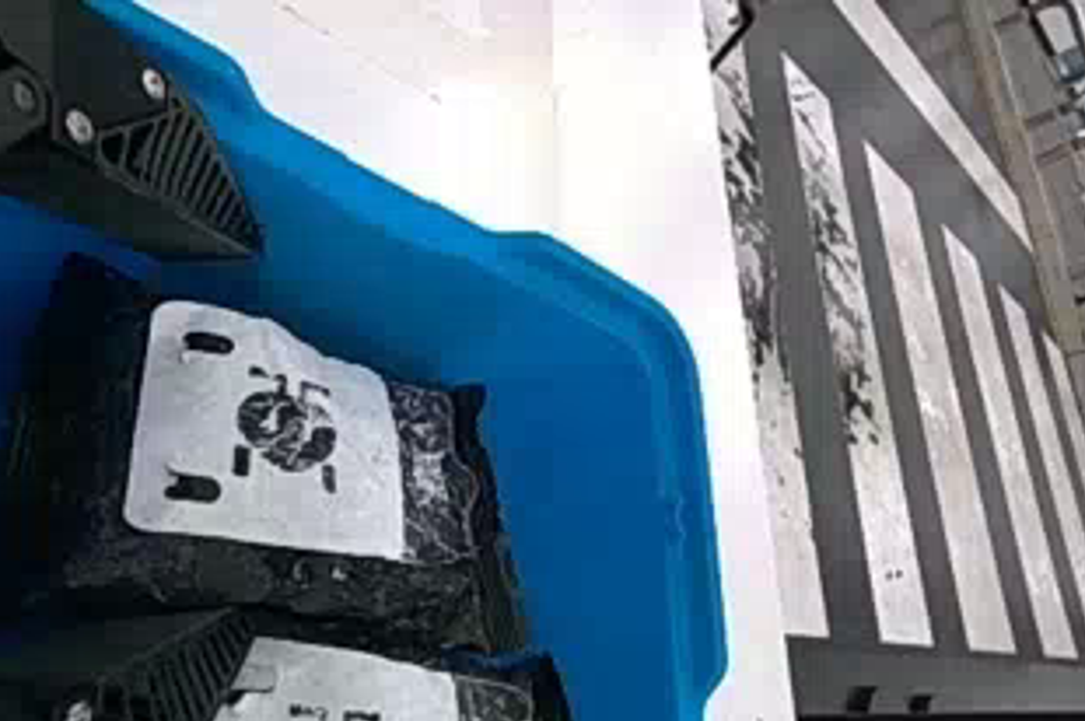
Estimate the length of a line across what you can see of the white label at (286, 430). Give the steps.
Physical span ~ 6.5 cm
Endpoints: (136, 413), (397, 443)
Span in the image = sqrt((397 - 136)**2 + (443 - 413)**2) = 263 px
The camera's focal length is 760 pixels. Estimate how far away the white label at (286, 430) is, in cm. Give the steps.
Depth = focal length * physical span / span in the image = 760 * 6.5 / 263 = 18.8 cm
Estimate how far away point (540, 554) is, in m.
0.26
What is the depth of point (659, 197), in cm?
42.5
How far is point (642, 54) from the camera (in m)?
0.46
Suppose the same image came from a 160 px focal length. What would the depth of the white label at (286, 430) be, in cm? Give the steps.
Depth = focal length * physical span / span in the image = 160 * 6.5 / 263 = 4.0 cm
